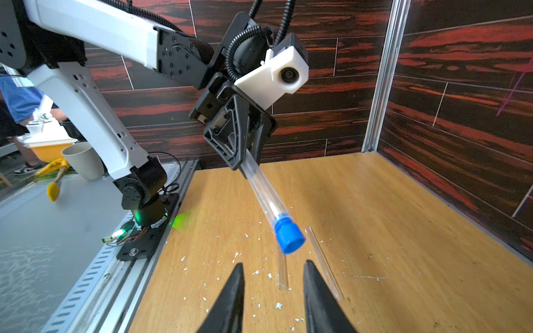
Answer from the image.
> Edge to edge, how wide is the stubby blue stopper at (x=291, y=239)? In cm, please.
1.5 cm
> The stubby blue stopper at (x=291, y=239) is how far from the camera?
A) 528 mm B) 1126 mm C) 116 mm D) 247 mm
C
